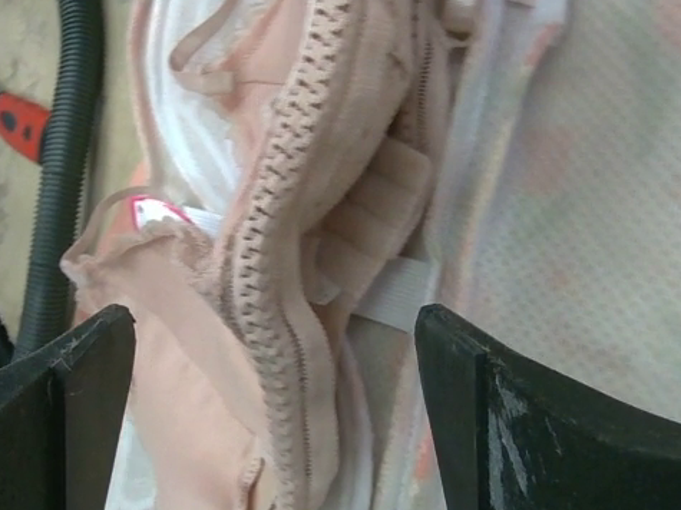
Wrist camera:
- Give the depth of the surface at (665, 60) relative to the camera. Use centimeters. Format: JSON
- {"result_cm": 16.6}
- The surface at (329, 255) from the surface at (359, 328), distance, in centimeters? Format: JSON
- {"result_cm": 2.7}
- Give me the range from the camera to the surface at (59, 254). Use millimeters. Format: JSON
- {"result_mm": 339}
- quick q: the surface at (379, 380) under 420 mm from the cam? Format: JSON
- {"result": true}
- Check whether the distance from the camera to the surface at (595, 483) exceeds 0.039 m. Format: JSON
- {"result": true}
